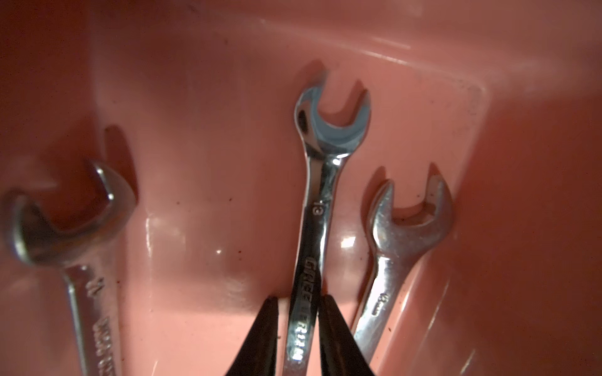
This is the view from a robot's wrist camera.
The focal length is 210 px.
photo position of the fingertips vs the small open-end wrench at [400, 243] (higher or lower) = lower
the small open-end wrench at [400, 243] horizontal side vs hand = right
